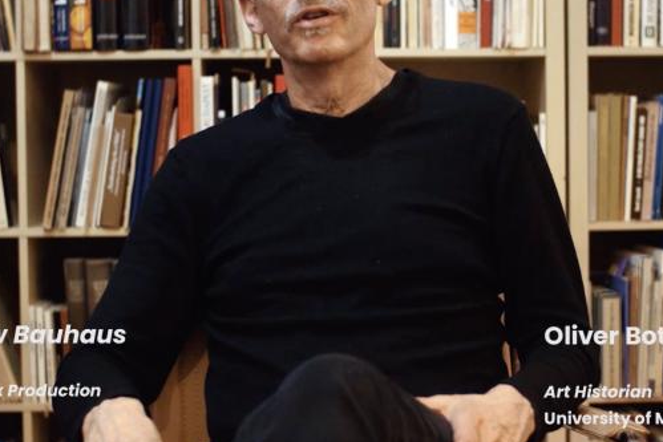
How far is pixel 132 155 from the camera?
72.1 inches

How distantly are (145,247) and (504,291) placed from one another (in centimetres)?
49

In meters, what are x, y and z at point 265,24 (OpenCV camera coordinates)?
(-0.09, -0.28, 1.36)

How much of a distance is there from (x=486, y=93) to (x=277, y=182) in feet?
1.04

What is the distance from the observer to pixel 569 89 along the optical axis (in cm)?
181

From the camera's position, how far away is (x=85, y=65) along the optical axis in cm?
201

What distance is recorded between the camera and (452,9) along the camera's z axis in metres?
1.78

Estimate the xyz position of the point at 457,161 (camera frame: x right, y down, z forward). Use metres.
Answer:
(0.17, -0.08, 1.29)

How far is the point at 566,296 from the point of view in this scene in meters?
1.27

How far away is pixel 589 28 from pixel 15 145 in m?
1.15

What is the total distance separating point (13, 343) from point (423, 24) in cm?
97

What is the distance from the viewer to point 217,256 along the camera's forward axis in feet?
4.38

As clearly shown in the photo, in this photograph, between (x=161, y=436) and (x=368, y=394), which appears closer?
(x=368, y=394)

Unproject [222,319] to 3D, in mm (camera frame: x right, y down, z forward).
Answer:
(-148, 134, 1334)

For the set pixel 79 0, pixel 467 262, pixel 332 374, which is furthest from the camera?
pixel 79 0

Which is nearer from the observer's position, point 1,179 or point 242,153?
point 242,153

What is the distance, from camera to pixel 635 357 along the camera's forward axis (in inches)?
70.7

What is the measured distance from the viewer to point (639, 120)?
70.6 inches

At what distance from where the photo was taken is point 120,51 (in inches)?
70.9

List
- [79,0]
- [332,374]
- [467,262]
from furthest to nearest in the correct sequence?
[79,0] → [467,262] → [332,374]

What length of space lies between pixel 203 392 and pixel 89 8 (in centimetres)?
82

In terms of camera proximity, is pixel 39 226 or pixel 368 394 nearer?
pixel 368 394

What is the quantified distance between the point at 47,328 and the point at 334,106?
0.83 m
